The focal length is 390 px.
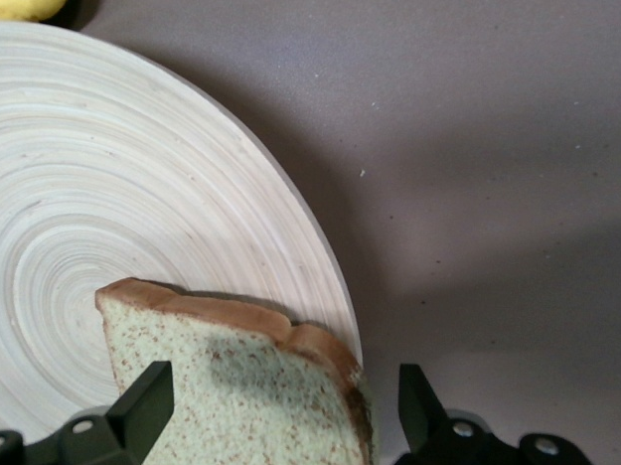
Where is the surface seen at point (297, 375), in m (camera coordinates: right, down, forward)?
(-0.005, 0.054, 0.144)

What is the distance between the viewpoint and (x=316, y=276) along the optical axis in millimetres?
151

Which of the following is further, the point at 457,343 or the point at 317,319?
the point at 457,343

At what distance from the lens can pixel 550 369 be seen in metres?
0.177

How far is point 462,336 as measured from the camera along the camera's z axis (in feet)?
0.600

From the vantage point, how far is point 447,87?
156mm

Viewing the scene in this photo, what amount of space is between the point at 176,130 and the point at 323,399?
0.118 m

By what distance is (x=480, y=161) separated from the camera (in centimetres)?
16.1

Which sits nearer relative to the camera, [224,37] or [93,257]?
[224,37]

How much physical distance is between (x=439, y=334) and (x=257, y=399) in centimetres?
9.1

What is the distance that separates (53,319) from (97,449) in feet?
0.551

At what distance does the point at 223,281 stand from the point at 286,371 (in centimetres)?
5.8

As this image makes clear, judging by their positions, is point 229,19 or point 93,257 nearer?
point 229,19

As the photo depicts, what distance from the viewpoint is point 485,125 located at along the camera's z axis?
157 mm

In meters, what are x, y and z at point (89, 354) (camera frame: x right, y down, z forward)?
(-0.133, 0.074, 0.232)

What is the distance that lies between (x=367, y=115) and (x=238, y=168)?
2.41 inches

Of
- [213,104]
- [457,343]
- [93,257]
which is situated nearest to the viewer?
[213,104]

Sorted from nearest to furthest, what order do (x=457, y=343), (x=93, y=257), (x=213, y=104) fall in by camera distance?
(x=213, y=104)
(x=457, y=343)
(x=93, y=257)

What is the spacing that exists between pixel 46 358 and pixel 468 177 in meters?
0.266

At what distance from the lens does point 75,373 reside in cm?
23.8

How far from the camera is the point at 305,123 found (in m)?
0.173

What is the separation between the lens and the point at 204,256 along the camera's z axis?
0.184 metres

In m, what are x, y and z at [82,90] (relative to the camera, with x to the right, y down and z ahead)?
(-0.093, -0.058, 0.157)
